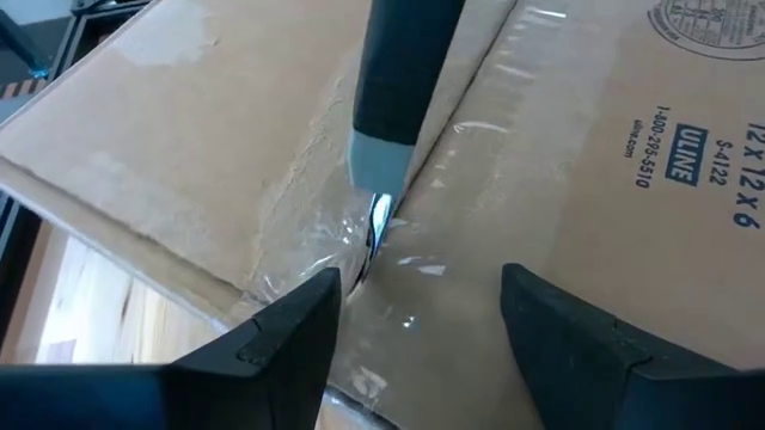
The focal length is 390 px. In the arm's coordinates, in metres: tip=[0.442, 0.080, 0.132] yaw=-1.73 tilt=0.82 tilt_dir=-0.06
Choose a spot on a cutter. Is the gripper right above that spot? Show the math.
Cutter: at (401, 83)
Going straight down, the gripper lands at: (421, 288)
Offset right in the picture ≈ -0.002 m
Offset up in the picture ≈ 0.026 m
Picture right, in the arm's axes = (cos(yaw), sin(yaw)) = (cos(-1.73), sin(-1.73)) = (-0.159, -0.987)
Picture up, in the arm's axes = (-sin(yaw), cos(yaw)) = (0.987, -0.159)
Move = offset right * picture right + offset up * picture up = -0.002 * (-0.159, -0.987) + 0.026 * (0.987, -0.159) = (0.026, -0.002) m
Target = tip + move = (0.442, 0.080) + (0.026, -0.002) = (0.468, 0.078) m
Distance to move = sqrt(0.026^2 + (-0.002)^2) = 0.026 m
Lined up (within 0.02 m)? 0.026 >= 0.02, so no
